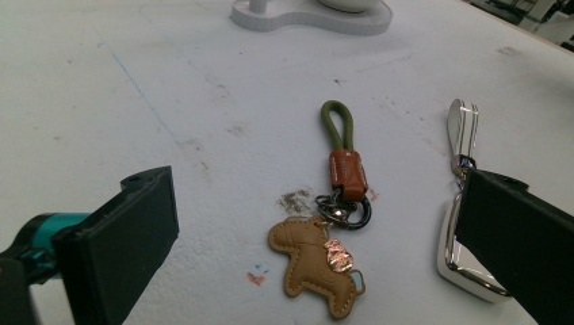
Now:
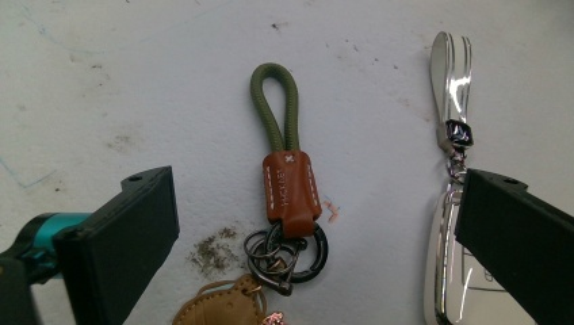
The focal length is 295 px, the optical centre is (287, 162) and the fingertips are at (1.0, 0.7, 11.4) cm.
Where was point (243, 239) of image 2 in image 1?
[313, 198]
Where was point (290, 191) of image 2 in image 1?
[348, 172]
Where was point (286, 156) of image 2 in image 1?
[346, 152]
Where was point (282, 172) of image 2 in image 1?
[343, 160]
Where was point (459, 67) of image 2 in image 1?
[468, 122]
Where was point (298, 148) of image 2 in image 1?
[353, 150]
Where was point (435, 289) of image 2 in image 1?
[445, 248]
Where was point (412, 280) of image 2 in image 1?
[429, 247]
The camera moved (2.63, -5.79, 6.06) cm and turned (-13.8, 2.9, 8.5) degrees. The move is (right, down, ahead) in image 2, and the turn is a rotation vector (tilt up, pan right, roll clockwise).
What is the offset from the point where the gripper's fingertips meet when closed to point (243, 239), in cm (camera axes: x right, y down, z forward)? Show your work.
Same point in image 1: (313, 198)
Lens distortion: small
Corrected for the turn = (313, 198) rotated by (13.8, -2.9, -8.5) degrees = (298, 124)
Disparity in y = 124 - 239 = -115 px
Pixels from centre = 124 - 162 = -38 px
Depth = (focal length * move down - pixels from centre * move ahead) / disparity = (295 * (-5.79) - (-38) * 6.06) / (-115) = (-1708.05 - (-230.28)) / (-115) = -1477.77 / (-115) = 12.9 cm
Right of the camera = (x - centre x) * depth / focal length = (243 - 287) * 12.9 / 295 = -1.9 cm
Down from the camera = (y - centre y) * depth / focal length = (239 - 162) * 12.9 / 295 = 3.4 cm
Offset = (right, down, depth) - fingertips = (-1.9, 3.4, 12.9) - (1.0, 0.7, 11.4) = (-2.9, 2.7, 1.5) cm
Between the fingers? no
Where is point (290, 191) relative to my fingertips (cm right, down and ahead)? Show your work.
Same point in image 1: (348, 172)
Lens distortion: small
Corrected for the turn = (348, 172) rotated by (13.8, -2.9, -8.5) degrees = (329, 92)
Disparity in y = 92 - 191 = -99 px
Pixels from centre = 92 - 162 = -70 px
Depth = (focal length * move down - pixels from centre * move ahead) / disparity = (295 * (-5.79) - (-70) * 6.06) / (-99) = (-1708.05 - (-424.2)) / (-99) = -1283.85 / (-99) = 13.0 cm
Right of the camera = (x - centre x) * depth / focal length = (290 - 287) * 13.0 / 295 = 0.1 cm
Down from the camera = (y - centre y) * depth / focal length = (191 - 162) * 13.0 / 295 = 1.3 cm
Offset = (right, down, depth) - fingertips = (0.1, 1.3, 13.0) - (1.0, 0.7, 11.4) = (-0.9, 0.6, 1.6) cm
Between the fingers? maybe
